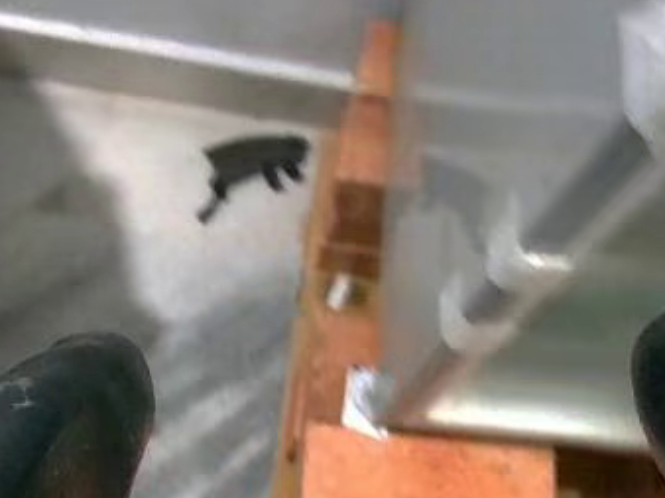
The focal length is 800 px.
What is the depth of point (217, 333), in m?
0.836
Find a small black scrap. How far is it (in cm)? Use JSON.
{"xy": [246, 158], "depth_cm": 90.2}
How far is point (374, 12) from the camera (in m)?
0.786
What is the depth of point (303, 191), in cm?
90.4
